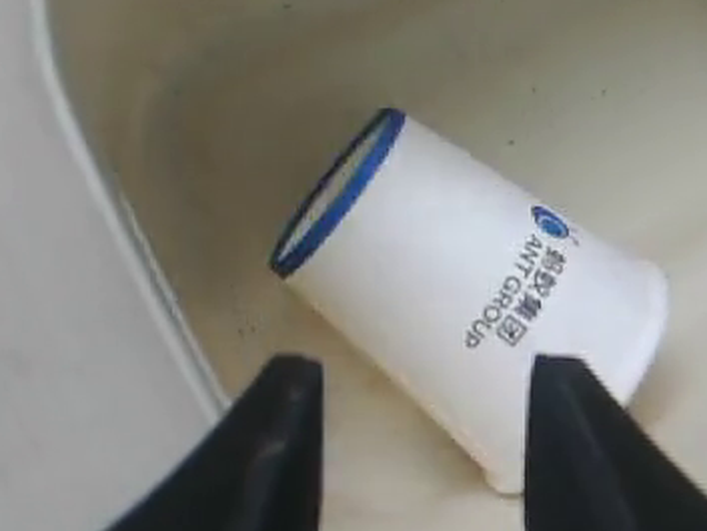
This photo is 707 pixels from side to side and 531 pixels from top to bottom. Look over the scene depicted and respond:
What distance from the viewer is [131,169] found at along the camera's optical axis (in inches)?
10.99

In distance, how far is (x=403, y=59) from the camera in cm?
29.6

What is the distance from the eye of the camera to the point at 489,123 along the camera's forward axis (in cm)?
30.1

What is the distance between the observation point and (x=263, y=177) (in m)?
0.29

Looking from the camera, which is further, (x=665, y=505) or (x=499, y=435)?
(x=499, y=435)

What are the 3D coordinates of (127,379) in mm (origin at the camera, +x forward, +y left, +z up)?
(280, 61, -30)

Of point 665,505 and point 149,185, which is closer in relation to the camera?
point 665,505

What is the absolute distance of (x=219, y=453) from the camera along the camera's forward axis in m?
0.10

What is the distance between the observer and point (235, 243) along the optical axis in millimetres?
285

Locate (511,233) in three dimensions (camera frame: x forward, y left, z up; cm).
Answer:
(25.1, -4.1, 0.8)

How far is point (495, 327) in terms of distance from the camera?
247 millimetres

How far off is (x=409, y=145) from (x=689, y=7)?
124mm

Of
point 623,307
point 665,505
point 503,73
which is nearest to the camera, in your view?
point 665,505

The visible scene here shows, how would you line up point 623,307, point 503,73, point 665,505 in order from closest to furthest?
1. point 665,505
2. point 623,307
3. point 503,73

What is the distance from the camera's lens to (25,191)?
275 millimetres

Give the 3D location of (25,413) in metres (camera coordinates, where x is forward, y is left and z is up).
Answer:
(0.275, 0.085, -0.038)

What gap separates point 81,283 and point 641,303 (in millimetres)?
150

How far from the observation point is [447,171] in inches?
10.12

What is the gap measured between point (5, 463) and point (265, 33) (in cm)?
13.5

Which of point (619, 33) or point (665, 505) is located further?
point (619, 33)

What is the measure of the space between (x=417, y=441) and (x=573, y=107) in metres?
0.11

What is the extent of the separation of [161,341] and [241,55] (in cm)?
8.4

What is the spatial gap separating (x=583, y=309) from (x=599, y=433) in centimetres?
15.6
